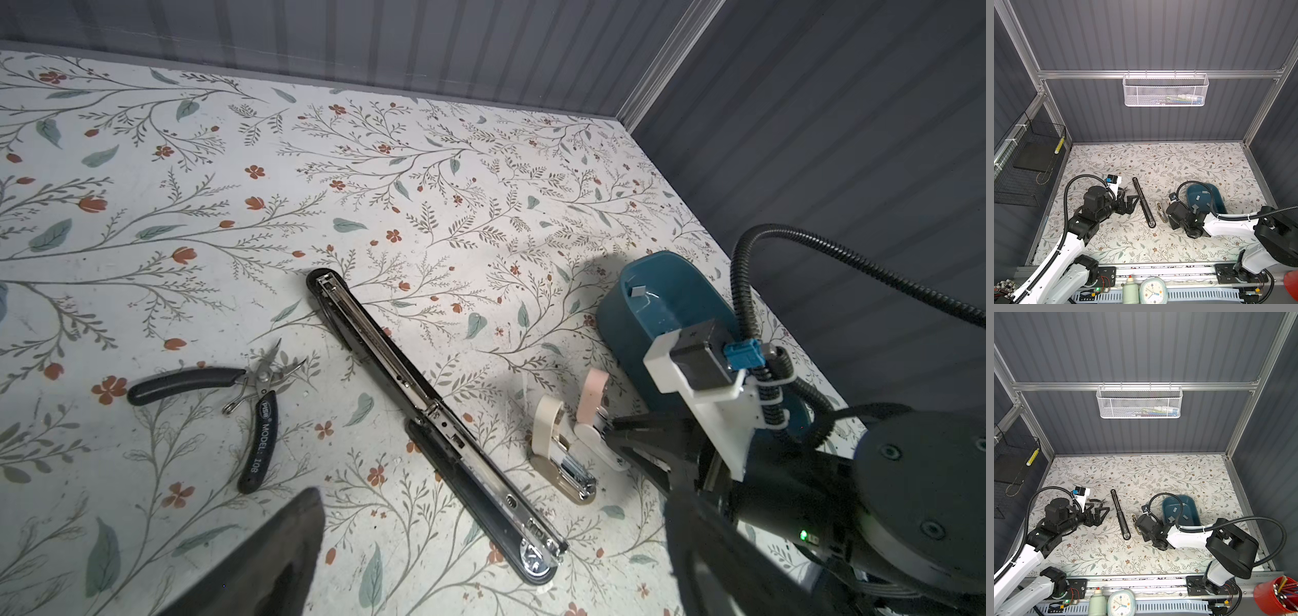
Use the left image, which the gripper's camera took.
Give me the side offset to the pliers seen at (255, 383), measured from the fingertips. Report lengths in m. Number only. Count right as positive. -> -0.169
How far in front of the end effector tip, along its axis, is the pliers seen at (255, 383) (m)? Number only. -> 0.140
